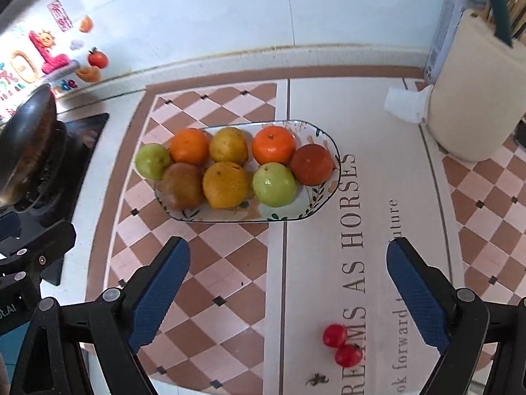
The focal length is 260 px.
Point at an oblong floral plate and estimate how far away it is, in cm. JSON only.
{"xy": [309, 199], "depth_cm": 34.6}
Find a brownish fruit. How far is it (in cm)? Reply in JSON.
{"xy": [311, 164], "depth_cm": 32.2}
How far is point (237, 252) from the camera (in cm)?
33.1
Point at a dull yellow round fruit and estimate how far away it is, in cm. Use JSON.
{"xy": [226, 180], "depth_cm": 31.3}
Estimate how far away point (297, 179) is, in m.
0.334
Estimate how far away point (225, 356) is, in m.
0.261
